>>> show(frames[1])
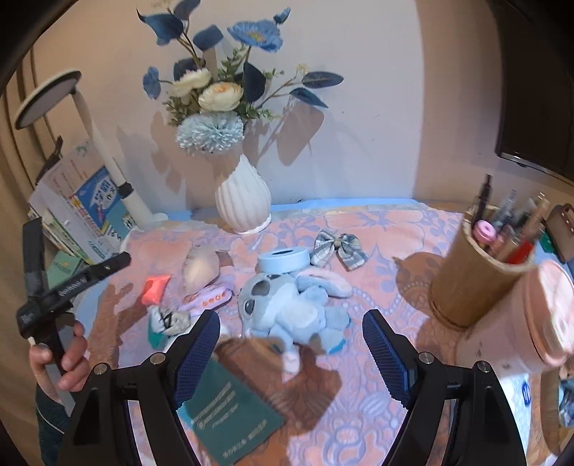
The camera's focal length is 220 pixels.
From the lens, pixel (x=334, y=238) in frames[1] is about 31.3 cm away.
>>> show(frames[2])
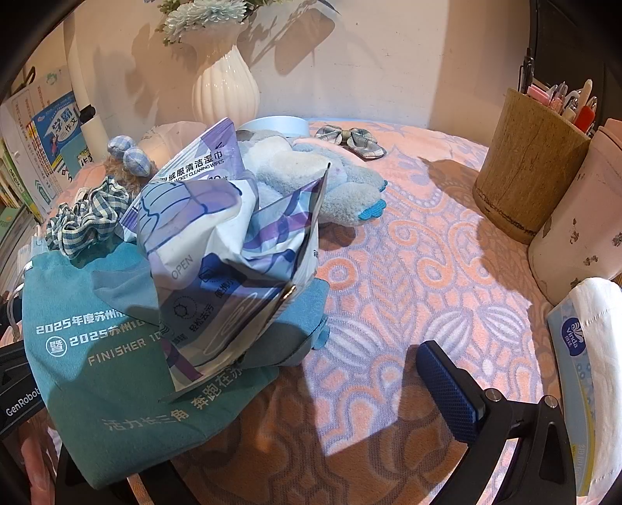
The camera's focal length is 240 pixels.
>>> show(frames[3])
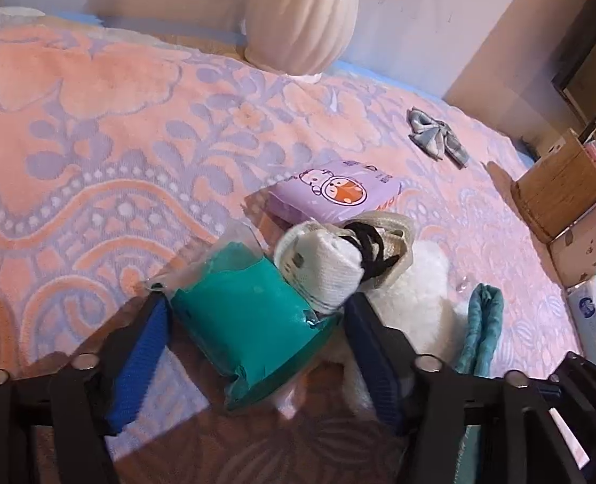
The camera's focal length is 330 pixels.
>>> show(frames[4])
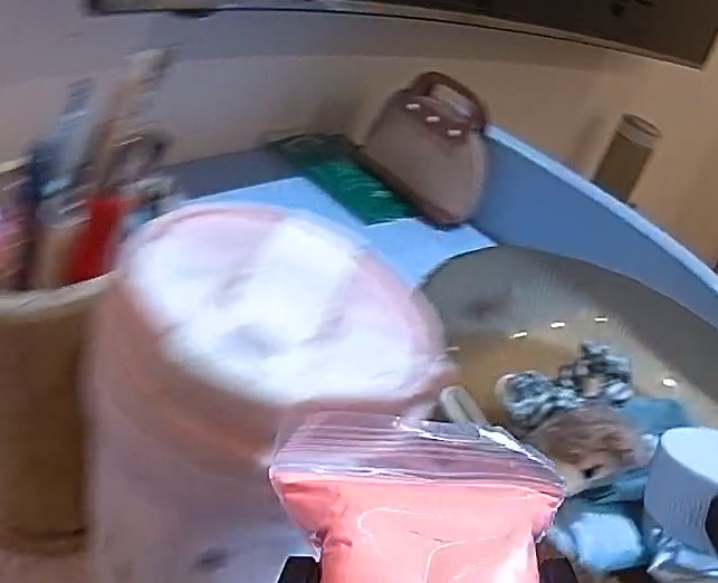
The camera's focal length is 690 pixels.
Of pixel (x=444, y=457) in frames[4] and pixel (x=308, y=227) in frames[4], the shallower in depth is pixel (x=444, y=457) in frames[4].
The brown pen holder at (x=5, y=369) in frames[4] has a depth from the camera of 18.1 cm.
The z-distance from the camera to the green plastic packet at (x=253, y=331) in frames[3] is 10.3 cm.
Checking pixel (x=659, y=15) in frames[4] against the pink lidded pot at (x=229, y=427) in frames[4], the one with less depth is the pink lidded pot at (x=229, y=427) in frames[4].
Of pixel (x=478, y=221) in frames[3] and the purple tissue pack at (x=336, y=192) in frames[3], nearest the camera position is the purple tissue pack at (x=336, y=192) in frames[3].
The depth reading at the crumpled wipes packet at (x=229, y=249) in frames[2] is 5.3 cm.
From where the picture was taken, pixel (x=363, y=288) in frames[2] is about 12.9 cm away.
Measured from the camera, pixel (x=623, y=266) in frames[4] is 49.2 cm away.
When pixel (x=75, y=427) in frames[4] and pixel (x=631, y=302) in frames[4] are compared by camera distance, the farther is pixel (x=631, y=302) in frames[4].
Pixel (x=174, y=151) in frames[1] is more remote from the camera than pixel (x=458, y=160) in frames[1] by 9.3 cm.
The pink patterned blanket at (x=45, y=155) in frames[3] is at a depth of 11.8 cm.
